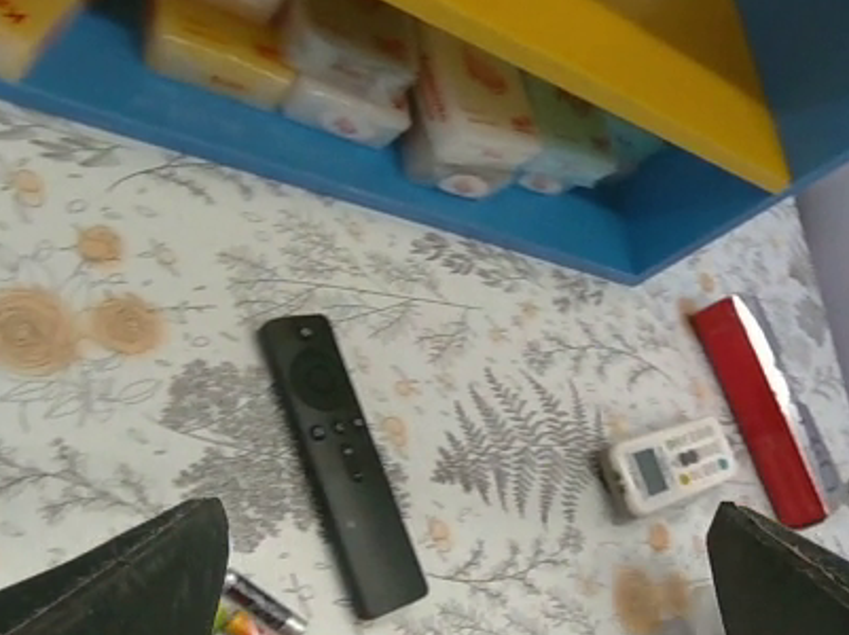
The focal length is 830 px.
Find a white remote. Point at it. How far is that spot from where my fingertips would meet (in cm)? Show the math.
Where the fingertips would meet: at (469, 525), depth ≈ 14.9 cm
White remote: at (655, 470), depth ≈ 53.5 cm
Ahead = object depth − fingertip depth = 53.5 − 14.9 = 38.6 cm
Right of the fingertips ≈ 11.6 cm
Down from the fingertips ≈ 1.2 cm
Straight-line distance = √(ahead² + right² + down²) = √(38.6² + 11.6² + 1.2²) = 40.3 cm
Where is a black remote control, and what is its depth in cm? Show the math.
Pixel: (358, 511)
Opposite edges: (288, 318), (395, 608)
Apparent size = √((395 − 288)² + (608 − 318)²) = 309 px
Physical size ≈ 14.8 cm
Depth = focal length × physical size / apparent size = 830 × 14.8 / 309 = 39.8 cm
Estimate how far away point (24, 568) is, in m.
0.30
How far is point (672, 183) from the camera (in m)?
0.60
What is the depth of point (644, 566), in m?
0.53
